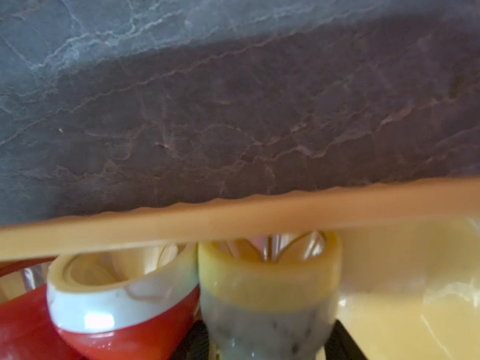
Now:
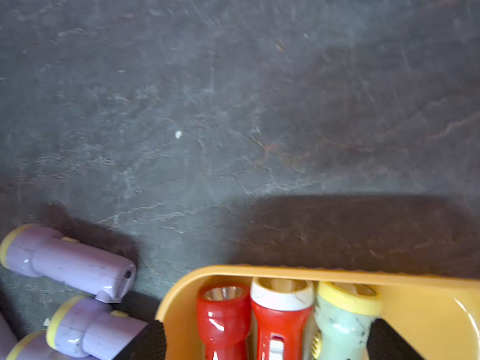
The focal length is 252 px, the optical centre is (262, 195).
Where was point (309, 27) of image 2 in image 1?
out of view
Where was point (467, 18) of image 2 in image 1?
out of view
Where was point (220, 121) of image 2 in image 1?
out of view
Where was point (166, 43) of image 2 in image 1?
out of view
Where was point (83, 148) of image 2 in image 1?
out of view
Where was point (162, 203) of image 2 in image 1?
out of view
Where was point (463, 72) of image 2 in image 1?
out of view
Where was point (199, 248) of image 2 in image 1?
out of view
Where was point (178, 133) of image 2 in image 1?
out of view
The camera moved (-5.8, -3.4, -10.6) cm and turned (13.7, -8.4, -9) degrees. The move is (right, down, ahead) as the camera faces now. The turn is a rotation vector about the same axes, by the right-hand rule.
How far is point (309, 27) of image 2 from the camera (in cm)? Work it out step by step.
Same point in image 1: out of view, so can't triangulate
Depth by eye ≈ 23.1 cm
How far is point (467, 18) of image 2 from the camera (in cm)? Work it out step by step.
Same point in image 1: out of view, so can't triangulate
Depth by eye ≈ 20.4 cm
